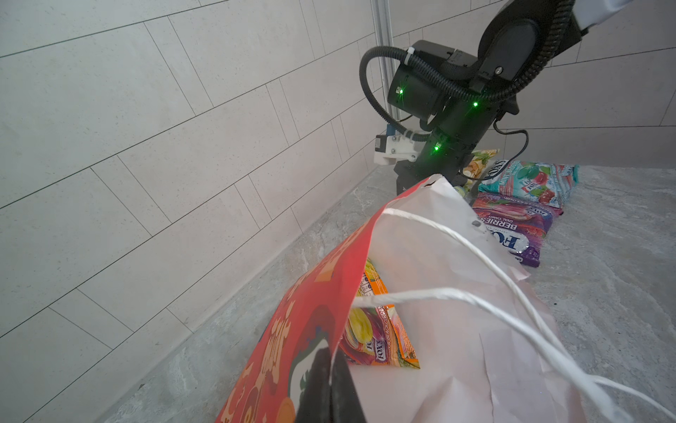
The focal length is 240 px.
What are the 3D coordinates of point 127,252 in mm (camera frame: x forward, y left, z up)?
(407, 347, -44)

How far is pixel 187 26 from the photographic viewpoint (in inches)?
15.48

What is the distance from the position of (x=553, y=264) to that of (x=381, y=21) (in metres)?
0.683

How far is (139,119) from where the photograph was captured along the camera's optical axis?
1.242ft

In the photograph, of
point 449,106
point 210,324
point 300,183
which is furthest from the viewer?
point 300,183

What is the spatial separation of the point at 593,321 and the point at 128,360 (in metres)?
0.735

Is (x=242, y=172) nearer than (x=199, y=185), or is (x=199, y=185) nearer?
(x=199, y=185)

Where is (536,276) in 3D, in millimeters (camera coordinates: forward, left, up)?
(358, -320, -73)

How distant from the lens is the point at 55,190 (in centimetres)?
33.6

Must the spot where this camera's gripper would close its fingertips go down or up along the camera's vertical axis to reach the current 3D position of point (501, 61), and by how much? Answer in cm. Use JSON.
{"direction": "up", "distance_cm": 20.0}

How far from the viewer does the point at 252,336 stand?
0.432m

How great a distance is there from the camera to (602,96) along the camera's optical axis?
0.483m

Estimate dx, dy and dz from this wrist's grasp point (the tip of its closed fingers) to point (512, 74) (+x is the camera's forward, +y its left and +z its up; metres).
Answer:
(0.136, -0.183, 0.188)

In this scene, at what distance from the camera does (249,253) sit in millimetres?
565

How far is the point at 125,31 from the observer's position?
0.347 m

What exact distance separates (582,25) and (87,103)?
579 mm

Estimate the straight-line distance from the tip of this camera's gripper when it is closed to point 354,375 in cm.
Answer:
23.5

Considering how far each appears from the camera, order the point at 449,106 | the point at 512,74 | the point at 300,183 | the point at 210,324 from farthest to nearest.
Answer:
the point at 300,183 > the point at 210,324 > the point at 449,106 > the point at 512,74

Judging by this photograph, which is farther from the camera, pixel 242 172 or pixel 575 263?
pixel 242 172

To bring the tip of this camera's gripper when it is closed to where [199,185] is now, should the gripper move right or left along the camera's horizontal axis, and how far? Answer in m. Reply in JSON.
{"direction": "left", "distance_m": 0.249}

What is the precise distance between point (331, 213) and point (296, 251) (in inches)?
6.17

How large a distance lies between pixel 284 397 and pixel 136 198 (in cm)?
44.5

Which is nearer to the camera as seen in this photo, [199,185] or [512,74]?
[512,74]

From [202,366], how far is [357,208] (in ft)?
1.541

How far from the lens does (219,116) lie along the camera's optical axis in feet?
1.499

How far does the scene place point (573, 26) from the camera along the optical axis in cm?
20.5

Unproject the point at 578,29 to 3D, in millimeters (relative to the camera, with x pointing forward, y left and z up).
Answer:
(204, -218, 158)
